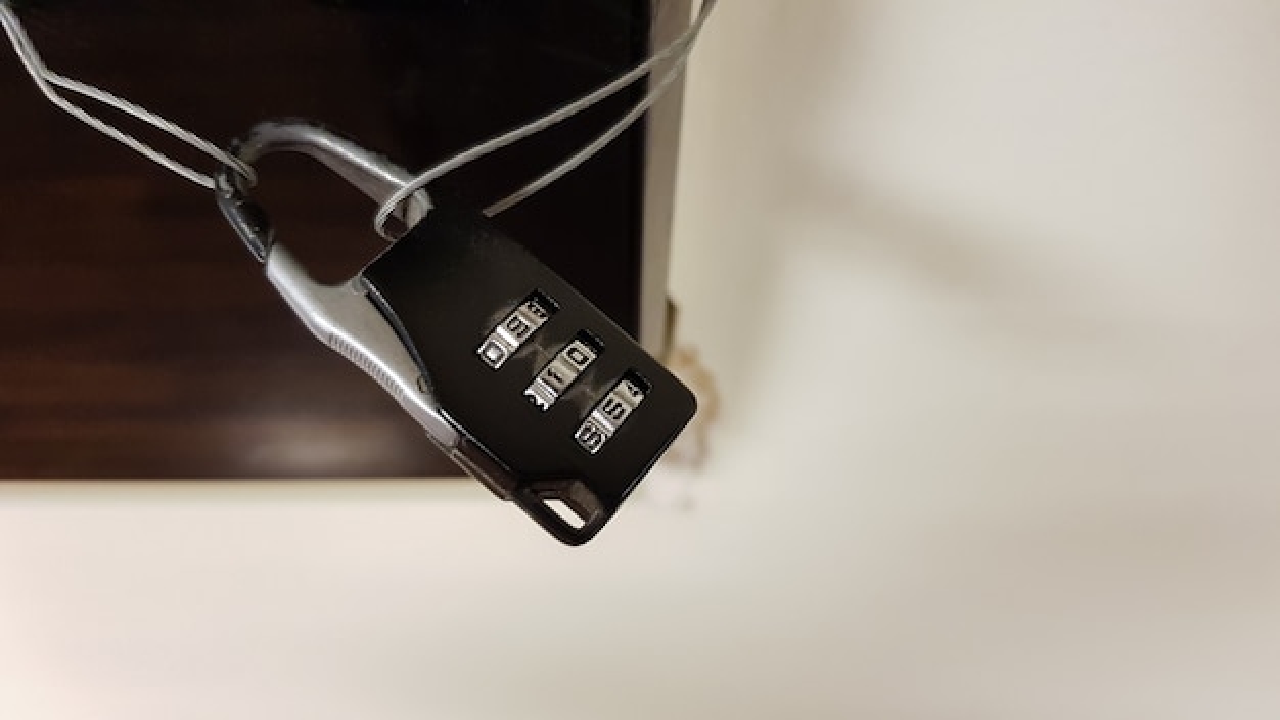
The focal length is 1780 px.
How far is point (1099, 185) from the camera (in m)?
0.310
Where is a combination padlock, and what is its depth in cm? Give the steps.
Pixel: (479, 344)
Edge pixels: (234, 148), (643, 475)
Size in pixels = √((643 − 234)² + (475 − 148)²) = 524 px
Real size ≈ 7.2 cm
Depth = focal length × real size ÷ size in pixels = 1780 × 7.2 ÷ 524 = 24.5 cm
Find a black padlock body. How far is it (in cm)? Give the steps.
Pixel: (489, 401)
Edge pixels: (399, 242), (645, 471)
Size in pixels = √((645 − 399)² + (471 − 242)²) = 336 px
Real size ≈ 4.6 cm
Depth = focal length × real size ÷ size in pixels = 1780 × 4.6 ÷ 336 = 24.4 cm
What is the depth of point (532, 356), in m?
0.245
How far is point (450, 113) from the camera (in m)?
0.268
